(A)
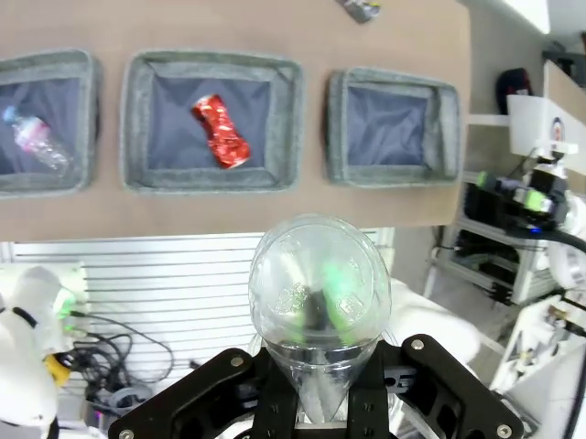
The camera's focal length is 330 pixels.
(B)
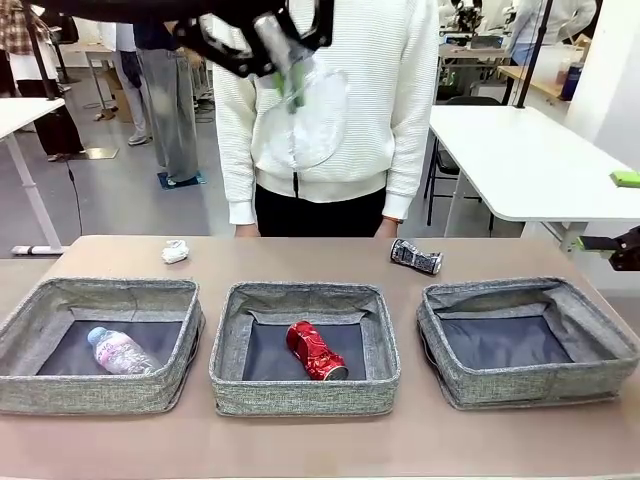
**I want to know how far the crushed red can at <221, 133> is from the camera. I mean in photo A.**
It's roughly 51.3 cm from the lens.

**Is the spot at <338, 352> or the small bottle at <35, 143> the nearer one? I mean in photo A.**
It's the spot at <338, 352>.

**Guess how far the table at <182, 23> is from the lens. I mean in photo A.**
47.7 cm, roughly.

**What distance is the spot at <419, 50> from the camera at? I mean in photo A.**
Around 65.0 cm.

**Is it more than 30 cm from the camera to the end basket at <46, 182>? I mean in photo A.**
Yes.

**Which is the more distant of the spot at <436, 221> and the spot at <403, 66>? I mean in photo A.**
It's the spot at <436, 221>.

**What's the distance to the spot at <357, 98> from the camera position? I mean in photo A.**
The depth is 61.9 cm.

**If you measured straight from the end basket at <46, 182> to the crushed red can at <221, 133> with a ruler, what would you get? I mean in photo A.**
Estimated: 32.5 cm.

